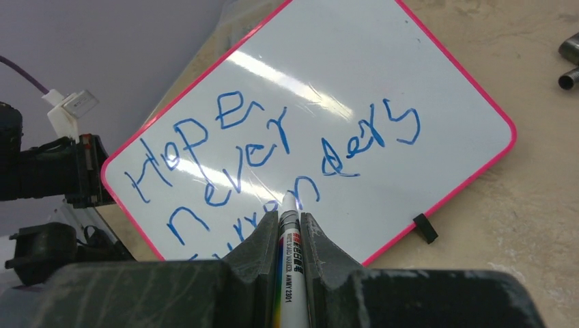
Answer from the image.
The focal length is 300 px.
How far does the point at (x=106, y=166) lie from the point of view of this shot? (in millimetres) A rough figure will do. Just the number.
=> 372
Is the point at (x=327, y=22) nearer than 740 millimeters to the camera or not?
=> Yes
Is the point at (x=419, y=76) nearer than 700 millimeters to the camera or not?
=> Yes
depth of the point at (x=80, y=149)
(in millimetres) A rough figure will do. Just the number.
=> 383
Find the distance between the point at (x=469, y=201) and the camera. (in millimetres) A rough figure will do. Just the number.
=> 345
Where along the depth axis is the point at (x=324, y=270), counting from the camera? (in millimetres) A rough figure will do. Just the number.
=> 75
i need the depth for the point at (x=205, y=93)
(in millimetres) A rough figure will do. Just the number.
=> 360
